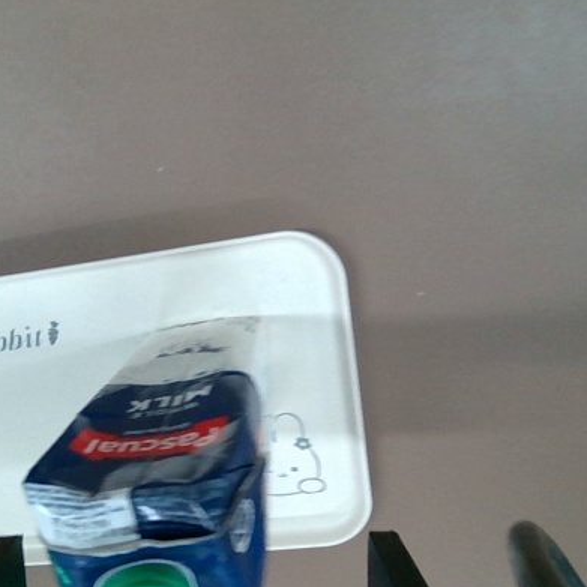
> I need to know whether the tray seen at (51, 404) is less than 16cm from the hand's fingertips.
No.
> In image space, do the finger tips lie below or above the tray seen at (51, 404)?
Below.
